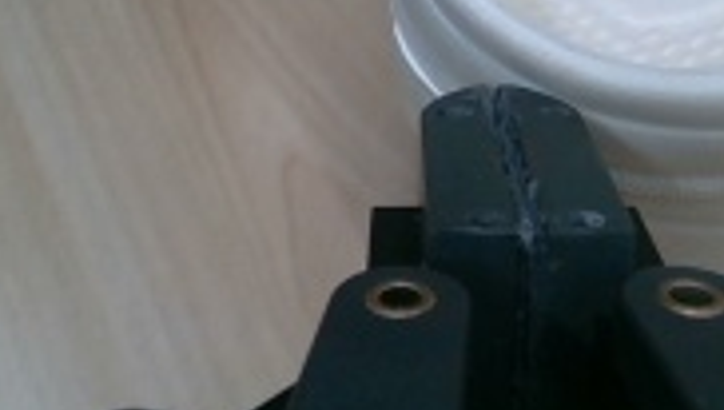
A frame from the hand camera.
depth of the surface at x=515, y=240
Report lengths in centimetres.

8.0 cm

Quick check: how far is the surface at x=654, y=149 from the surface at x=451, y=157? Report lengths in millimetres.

31 mm

